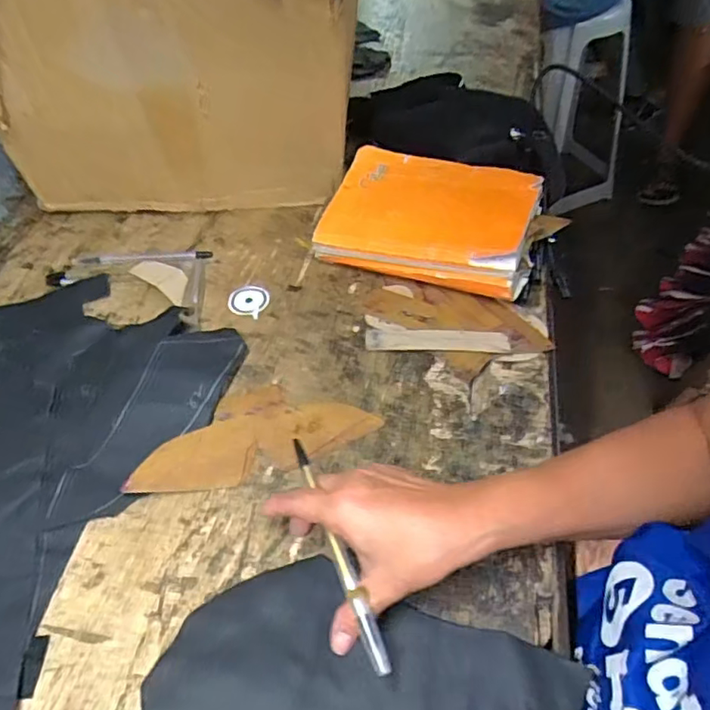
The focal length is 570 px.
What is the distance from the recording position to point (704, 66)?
4.920ft

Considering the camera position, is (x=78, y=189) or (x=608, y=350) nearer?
(x=78, y=189)

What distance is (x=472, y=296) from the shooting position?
525 millimetres

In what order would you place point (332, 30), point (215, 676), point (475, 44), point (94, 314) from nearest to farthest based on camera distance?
point (215, 676)
point (332, 30)
point (94, 314)
point (475, 44)

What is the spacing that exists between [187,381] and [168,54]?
291mm

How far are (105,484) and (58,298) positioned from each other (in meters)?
0.236

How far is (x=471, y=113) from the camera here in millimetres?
598

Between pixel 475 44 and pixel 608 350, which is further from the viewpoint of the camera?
pixel 608 350

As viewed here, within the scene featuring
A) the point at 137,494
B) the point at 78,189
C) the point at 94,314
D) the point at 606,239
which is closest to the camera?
the point at 137,494

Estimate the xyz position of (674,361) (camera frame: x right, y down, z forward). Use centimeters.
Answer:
(73.5, 1.4, 128.3)

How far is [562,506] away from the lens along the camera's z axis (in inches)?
13.11

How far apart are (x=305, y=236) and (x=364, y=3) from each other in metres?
0.647

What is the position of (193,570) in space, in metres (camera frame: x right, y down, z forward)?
(-0.109, 0.147, 0.388)

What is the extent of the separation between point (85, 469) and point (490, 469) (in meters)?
0.309

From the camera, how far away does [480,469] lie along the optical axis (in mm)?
422

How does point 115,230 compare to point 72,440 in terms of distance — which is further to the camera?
point 115,230

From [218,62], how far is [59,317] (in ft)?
0.925

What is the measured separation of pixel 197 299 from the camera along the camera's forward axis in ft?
1.844

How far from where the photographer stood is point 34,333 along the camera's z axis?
0.542 meters

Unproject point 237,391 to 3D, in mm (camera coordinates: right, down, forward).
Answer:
(-100, 31, 488)

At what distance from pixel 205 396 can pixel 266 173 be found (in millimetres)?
277

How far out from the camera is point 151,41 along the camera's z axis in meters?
0.505

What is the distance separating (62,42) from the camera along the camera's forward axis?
1.657 ft
